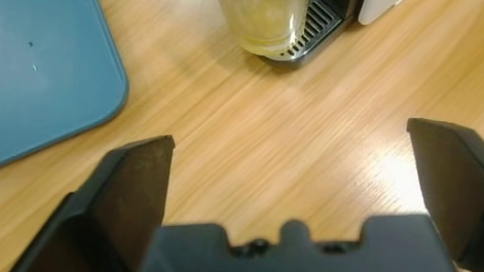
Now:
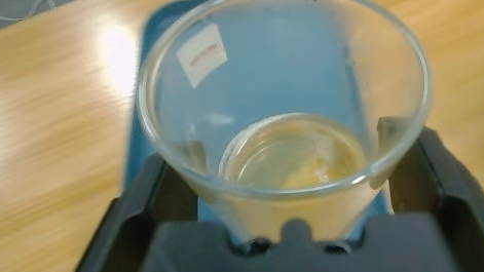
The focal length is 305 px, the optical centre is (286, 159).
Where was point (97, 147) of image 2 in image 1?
out of view
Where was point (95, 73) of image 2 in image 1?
out of view
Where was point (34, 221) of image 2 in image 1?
out of view
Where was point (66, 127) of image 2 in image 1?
out of view
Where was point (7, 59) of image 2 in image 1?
out of view
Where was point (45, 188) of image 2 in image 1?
out of view
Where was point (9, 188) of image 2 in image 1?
out of view
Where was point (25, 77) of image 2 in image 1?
out of view
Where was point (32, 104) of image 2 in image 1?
out of view
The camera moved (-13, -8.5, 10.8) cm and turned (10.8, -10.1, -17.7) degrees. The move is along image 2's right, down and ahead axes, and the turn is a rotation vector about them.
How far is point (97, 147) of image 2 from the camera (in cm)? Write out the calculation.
Match in image 1: out of view, so can't triangulate
Depth ≈ 22.5 cm
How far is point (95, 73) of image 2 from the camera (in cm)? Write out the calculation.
Match in image 1: out of view, so can't triangulate
Depth ≈ 25.3 cm
